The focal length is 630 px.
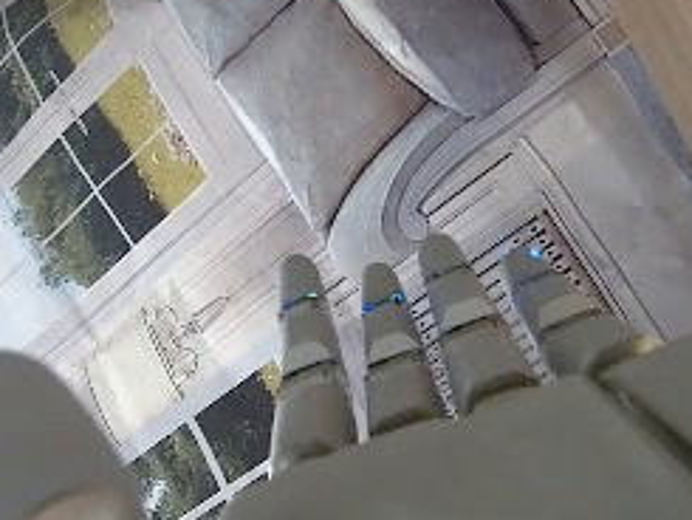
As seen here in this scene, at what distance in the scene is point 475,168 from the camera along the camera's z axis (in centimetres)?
61.3

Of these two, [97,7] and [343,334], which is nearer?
[343,334]

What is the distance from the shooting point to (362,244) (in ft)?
2.117

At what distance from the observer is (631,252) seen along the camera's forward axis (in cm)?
58.3

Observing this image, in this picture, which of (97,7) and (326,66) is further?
(97,7)

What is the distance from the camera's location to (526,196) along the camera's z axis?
0.603 meters

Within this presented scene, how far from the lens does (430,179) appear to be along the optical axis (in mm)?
624

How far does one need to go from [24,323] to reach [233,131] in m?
0.363

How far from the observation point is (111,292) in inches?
29.10

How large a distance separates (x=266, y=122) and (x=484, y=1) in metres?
0.238

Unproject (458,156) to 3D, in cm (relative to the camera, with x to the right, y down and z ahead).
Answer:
(10.7, -9.2, 61.5)

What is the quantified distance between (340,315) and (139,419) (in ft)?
0.909

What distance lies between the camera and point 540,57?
0.588 m

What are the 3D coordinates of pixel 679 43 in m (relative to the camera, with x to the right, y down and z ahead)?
(0.234, -0.140, 0.460)

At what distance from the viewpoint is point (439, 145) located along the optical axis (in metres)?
0.618

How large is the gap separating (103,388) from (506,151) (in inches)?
20.74

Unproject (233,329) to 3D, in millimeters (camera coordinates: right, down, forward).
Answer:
(-127, 71, 691)

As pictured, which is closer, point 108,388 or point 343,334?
point 343,334

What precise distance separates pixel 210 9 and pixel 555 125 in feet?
1.214

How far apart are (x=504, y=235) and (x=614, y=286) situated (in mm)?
105

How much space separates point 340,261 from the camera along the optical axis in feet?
2.140
